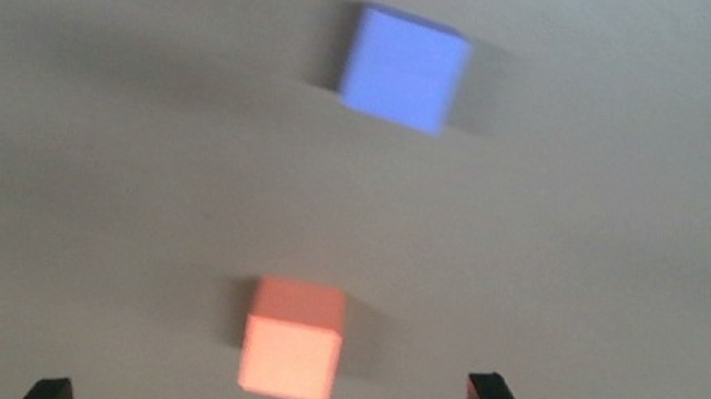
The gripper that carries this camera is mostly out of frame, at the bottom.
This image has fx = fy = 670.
What forward distance along the gripper's axis separates the fingertips from the blue block?
241 millimetres more.
Need to know: does aligning with the blue block require a leftward move of the jaws? Reply YES or NO.
NO
How far vertically does the blue block sit from the gripper's forward line, in the gripper's own frame?
79 millimetres up relative to the gripper axis.
